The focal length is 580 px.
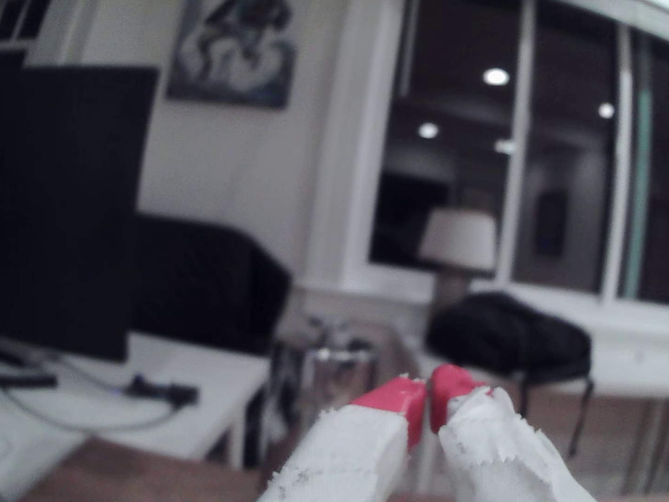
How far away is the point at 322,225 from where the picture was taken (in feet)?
4.302

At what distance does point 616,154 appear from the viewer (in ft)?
4.372

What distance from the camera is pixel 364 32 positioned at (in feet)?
4.248

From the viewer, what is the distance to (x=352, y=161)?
1.305 meters

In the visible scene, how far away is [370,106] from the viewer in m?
1.299

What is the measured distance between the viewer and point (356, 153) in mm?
1304

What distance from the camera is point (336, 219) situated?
1.310 metres

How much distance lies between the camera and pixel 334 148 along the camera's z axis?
4.283 feet
